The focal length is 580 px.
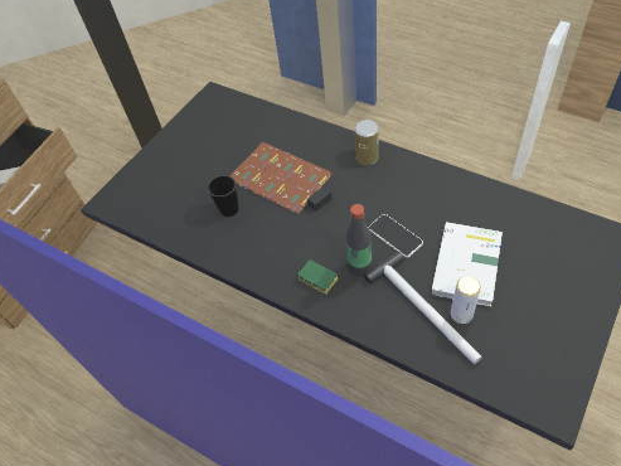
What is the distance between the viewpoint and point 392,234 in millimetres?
1507

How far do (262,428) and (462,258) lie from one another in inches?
24.86

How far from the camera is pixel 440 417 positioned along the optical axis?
2104 millimetres

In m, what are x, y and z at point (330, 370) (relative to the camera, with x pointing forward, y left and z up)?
(2.258, -0.080, -0.541)

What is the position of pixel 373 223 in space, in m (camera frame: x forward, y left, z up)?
(1.535, -0.168, 0.025)

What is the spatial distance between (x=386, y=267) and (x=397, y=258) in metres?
0.04

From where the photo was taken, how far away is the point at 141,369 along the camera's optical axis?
1404 mm

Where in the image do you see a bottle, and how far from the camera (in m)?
(358, 243), 1.338 m

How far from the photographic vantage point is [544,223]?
1.49 m

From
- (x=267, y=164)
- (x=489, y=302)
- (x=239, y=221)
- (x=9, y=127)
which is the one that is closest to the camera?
(x=489, y=302)

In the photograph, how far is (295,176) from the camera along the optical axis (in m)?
1.66

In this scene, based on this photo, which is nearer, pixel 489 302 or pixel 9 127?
pixel 489 302

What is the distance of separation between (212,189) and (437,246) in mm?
616

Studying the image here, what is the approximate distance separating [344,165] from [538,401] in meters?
0.82

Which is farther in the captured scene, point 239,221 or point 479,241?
point 239,221

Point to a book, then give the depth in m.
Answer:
(467, 258), 1.422 m

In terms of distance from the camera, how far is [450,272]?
1.40 meters

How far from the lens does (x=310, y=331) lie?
236.9 centimetres

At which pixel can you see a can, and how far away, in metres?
(465, 299), 1.250 metres

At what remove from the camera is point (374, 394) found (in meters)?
2.18

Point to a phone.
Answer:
(396, 236)
